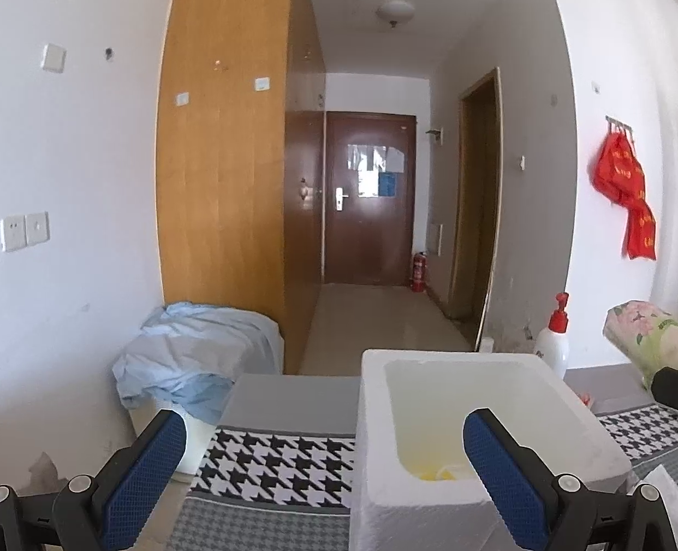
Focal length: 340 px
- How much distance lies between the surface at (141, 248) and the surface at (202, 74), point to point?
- About 0.81 m
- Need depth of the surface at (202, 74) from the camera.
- About 1.20 m
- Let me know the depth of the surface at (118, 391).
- About 0.94 m
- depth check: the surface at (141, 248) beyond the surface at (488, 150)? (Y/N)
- N
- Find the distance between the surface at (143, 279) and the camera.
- About 1.26 m
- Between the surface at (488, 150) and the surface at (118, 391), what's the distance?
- About 2.77 m
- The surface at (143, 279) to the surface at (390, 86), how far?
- About 3.50 m
